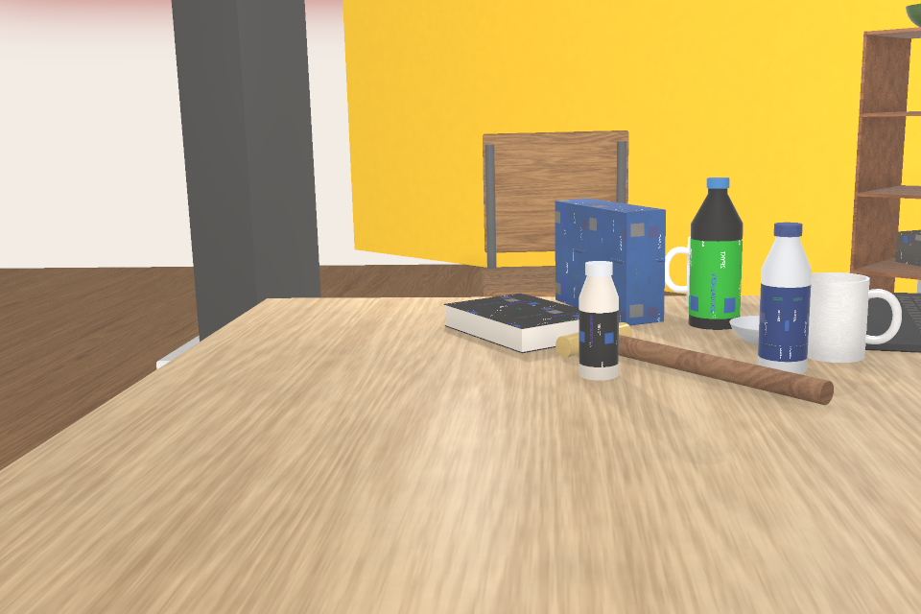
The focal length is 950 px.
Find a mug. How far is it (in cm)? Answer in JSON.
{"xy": [844, 317], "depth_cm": 109.2}
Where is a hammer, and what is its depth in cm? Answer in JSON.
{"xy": [712, 366], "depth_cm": 103.8}
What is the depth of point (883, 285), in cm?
286.0
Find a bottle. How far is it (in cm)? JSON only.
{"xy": [785, 302], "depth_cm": 104.4}
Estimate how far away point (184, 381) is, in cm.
109.6
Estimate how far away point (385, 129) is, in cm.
614.1
